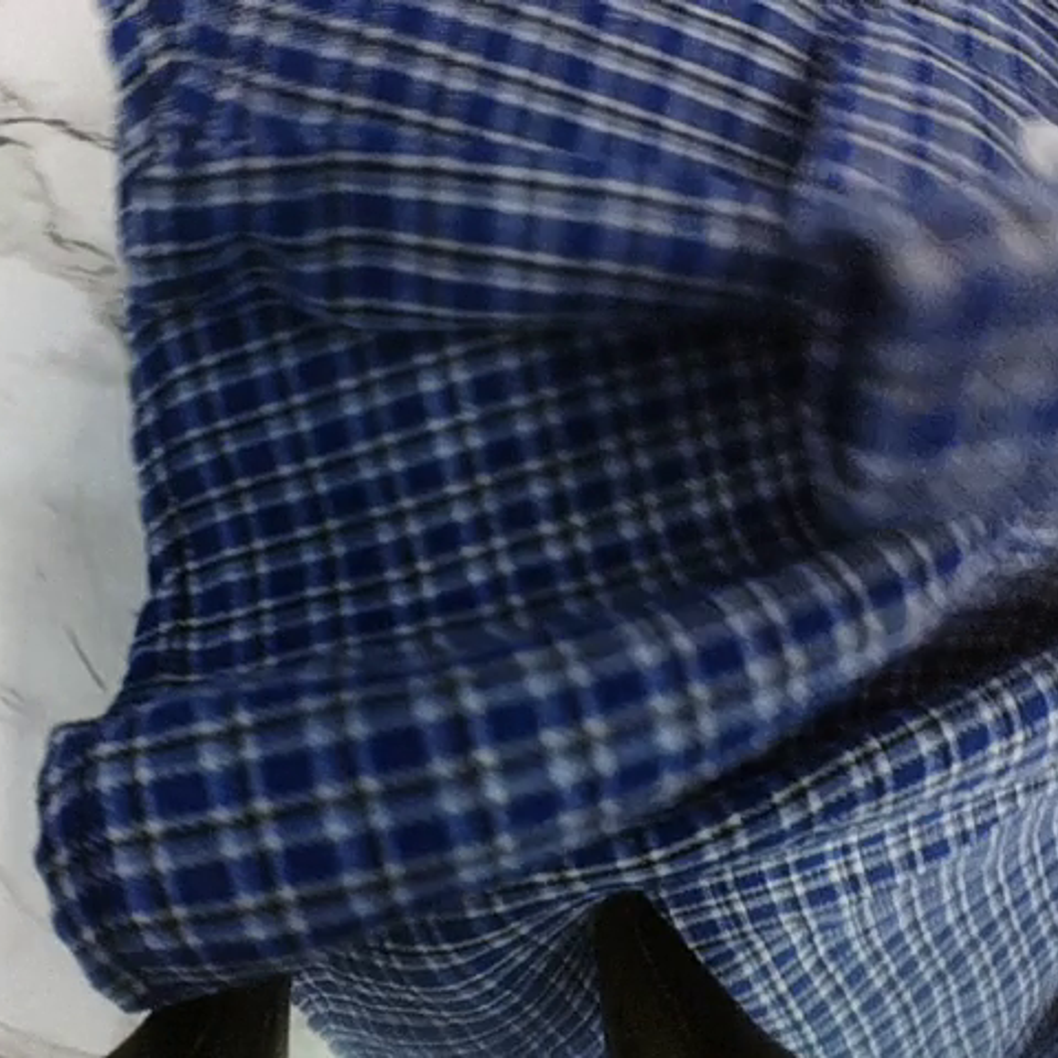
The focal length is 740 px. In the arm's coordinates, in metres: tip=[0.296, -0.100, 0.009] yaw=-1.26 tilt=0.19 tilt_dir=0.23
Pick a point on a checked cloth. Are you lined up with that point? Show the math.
Checked cloth: at (446, 752)
Where the gripper would land: (444, 930)
Error right in the image ≈ 0.001 m
Error up in the image ≈ 0.040 m
Image right, in the arm's axes = (cos(yaw), sin(yaw)) = (cos(-1.26), sin(-1.26)) = (0.306, -0.952)
Image up, in the arm's axes = (-sin(yaw), cos(yaw)) = (0.952, 0.306)
Move = error right × image right + error up × image up = 0.001 × (0.306, -0.952) + 0.040 × (0.952, 0.306) = (0.038, 0.011) m
Target = tip + move = (0.296, -0.100) + (0.038, 0.011) = (0.334, -0.089) m
Distance to move = √(0.038² + 0.011²) = 0.040 m
Lined up (within 0.02 m)? 0.040 ≥ 0.02, so no
